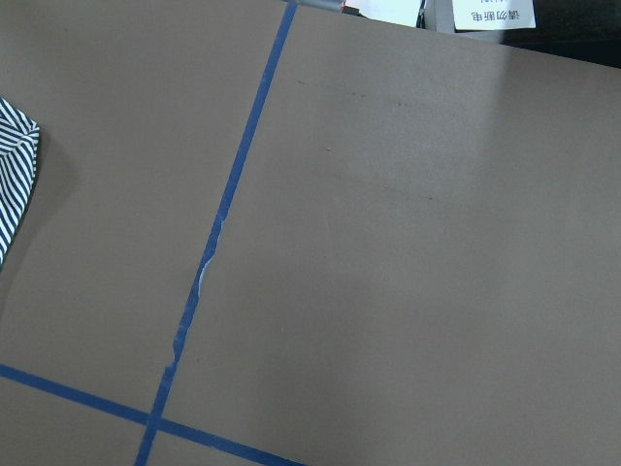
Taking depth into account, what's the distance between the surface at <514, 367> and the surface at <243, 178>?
I get 0.280 m.
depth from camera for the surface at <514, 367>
Close to 0.362 m.
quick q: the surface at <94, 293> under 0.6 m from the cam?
yes
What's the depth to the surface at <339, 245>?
Depth: 0.390 m.
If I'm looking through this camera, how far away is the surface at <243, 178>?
Roughly 0.408 m from the viewpoint.
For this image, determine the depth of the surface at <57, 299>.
About 0.399 m from the camera.
